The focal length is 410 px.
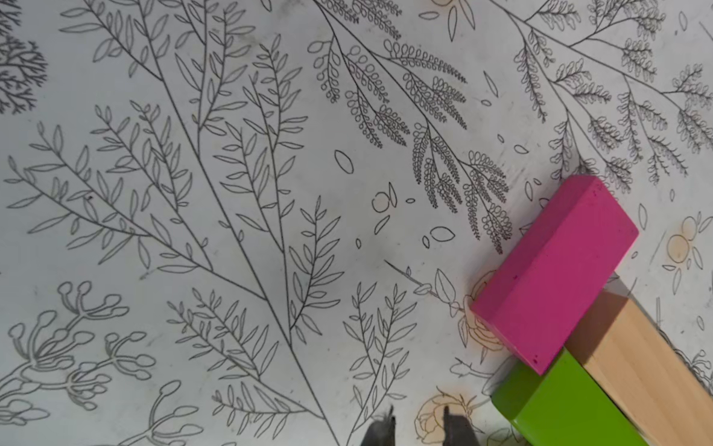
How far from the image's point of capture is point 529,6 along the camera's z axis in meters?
0.13

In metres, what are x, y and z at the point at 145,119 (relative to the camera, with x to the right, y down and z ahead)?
(-0.054, -0.026, 0.114)

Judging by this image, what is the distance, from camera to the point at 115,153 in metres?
0.11

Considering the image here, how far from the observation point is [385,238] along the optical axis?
13.1cm

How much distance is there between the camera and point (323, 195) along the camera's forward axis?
12.5 centimetres

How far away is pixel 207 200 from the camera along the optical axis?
0.12m

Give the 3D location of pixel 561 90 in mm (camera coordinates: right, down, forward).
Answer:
(75, -45, 138)

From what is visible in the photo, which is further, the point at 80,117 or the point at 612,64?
the point at 612,64

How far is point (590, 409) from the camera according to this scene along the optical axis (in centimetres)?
13.8

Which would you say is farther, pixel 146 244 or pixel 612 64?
pixel 612 64

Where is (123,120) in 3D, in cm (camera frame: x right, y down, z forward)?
(-5.9, -2.5, 11.3)

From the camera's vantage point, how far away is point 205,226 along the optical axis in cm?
12.0

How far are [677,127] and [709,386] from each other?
4.37 inches

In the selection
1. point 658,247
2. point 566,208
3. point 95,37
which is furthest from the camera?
point 658,247

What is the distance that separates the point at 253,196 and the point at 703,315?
192mm

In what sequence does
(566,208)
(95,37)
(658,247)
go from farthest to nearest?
(658,247) → (566,208) → (95,37)

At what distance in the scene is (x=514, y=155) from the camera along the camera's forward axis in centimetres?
13.7

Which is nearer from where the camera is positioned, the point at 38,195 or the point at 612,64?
the point at 38,195

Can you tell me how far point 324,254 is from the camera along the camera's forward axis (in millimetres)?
127

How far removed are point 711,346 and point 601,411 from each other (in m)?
0.08

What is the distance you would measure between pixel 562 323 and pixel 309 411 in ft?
0.28

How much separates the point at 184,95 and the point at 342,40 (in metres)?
0.05

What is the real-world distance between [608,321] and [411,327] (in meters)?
0.07
